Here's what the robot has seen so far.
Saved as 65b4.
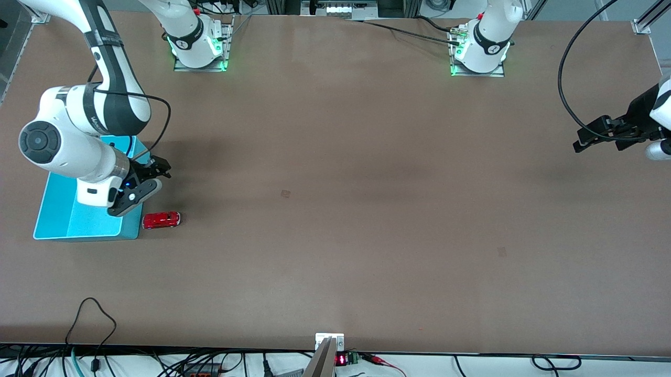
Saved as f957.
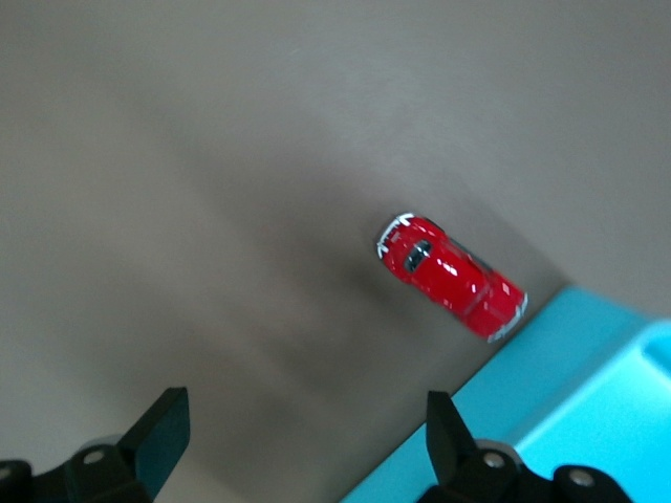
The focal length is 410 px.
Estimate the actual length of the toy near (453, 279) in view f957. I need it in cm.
11.5
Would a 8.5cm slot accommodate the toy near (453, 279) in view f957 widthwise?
Yep
